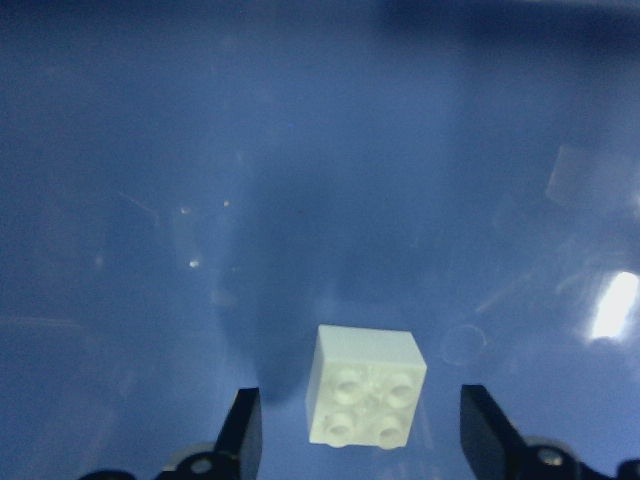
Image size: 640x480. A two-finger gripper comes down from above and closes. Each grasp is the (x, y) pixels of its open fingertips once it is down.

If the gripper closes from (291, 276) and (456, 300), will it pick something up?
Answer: No

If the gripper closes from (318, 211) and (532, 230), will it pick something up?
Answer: No

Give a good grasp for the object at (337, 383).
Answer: [[278, 364], [433, 376]]

